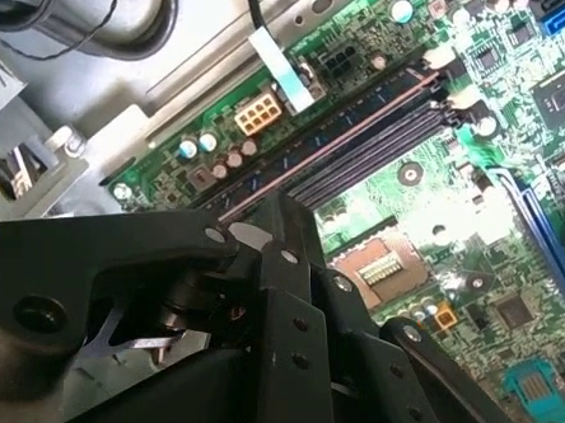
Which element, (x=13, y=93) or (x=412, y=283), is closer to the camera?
(x=13, y=93)

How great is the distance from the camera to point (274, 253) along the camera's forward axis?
0.124 meters

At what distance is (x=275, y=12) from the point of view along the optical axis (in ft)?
0.728

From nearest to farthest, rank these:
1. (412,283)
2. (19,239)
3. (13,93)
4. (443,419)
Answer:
(19,239) < (443,419) < (13,93) < (412,283)

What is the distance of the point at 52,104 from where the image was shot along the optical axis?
0.239m

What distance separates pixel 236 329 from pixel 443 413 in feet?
0.150

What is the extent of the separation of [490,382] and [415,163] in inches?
5.97

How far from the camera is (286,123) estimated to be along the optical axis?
22.4 cm

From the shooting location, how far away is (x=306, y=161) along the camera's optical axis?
0.659 feet

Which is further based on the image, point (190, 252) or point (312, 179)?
point (312, 179)

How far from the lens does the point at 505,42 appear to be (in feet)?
0.704

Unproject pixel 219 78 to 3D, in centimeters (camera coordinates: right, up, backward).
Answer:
(-2.8, 6.0, -22.9)

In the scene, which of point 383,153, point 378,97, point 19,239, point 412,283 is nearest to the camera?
point 19,239

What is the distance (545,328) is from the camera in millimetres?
281

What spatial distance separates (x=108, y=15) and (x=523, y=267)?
0.233 meters

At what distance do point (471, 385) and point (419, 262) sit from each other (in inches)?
6.13

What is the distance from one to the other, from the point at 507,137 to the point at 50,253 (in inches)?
8.31

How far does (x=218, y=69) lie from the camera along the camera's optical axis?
0.747 feet

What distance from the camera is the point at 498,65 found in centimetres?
21.9

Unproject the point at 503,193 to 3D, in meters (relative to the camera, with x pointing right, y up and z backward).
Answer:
(0.105, 0.008, -0.244)

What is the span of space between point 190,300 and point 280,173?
0.106 m

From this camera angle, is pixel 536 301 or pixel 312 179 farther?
pixel 536 301

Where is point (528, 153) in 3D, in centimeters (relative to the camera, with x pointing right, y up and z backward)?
(11.3, 2.7, -23.6)
